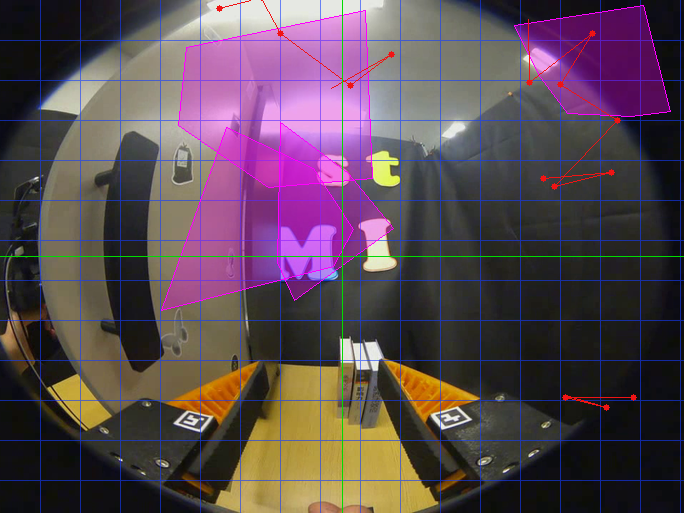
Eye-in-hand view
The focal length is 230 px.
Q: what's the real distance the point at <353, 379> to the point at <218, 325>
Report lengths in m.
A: 0.317 m
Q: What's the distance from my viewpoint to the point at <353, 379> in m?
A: 0.420 m
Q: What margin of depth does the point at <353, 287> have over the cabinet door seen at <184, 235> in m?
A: 0.789 m
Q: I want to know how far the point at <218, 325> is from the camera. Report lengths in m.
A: 0.259 m
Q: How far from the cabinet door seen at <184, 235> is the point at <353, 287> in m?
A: 0.835 m
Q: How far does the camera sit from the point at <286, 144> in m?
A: 1.230 m
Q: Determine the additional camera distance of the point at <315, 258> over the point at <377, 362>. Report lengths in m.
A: 0.588 m
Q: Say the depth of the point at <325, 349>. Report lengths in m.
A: 0.895 m
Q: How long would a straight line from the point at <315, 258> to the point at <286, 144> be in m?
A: 0.867 m
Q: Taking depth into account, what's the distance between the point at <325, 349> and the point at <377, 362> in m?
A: 0.543 m
